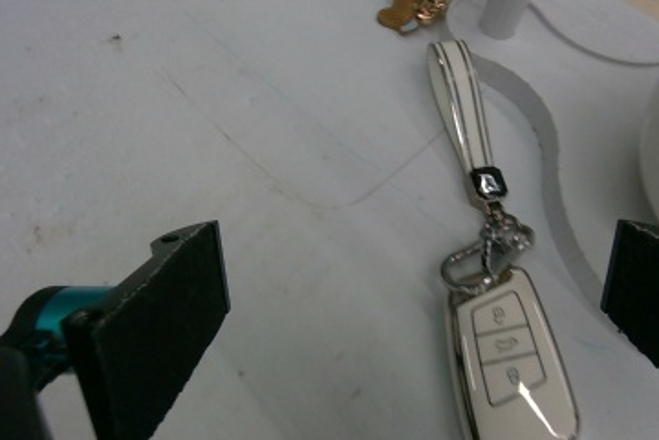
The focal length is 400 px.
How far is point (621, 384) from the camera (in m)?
0.157
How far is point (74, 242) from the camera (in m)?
0.168
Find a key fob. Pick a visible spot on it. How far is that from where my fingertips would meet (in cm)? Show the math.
Where the fingertips would meet: pixel (402, 242), depth ≈ 11.2 cm
Key fob: pixel (513, 389), depth ≈ 13.9 cm
Forward = object depth − fingertip depth = 13.9 − 11.2 = 2.7 cm
Right of the fingertips ≈ 4.1 cm
Down from the fingertips ≈ 5.3 cm
Total distance = √(forward² + right² + down²) = √(2.7² + 4.1² + 5.3²) = 7.2 cm
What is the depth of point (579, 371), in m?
0.158
